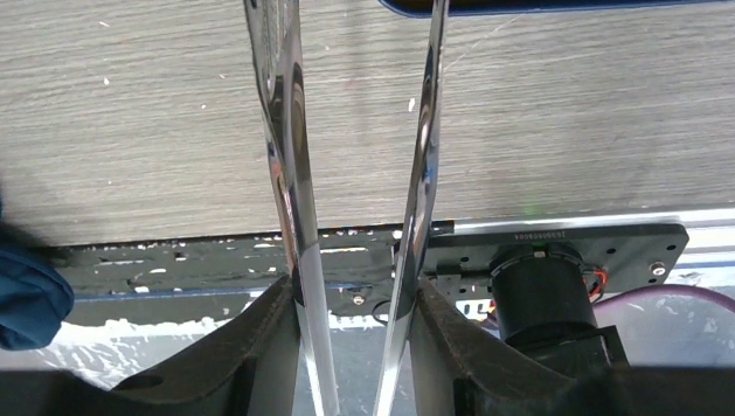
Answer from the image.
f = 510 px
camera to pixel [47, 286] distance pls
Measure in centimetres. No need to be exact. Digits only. 35
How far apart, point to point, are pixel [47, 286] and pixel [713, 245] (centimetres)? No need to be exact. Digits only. 47
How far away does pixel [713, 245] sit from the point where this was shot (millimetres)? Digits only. 360
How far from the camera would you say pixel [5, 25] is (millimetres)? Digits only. 238
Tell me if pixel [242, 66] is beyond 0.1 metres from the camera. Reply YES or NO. YES
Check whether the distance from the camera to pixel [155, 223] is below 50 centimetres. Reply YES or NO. YES
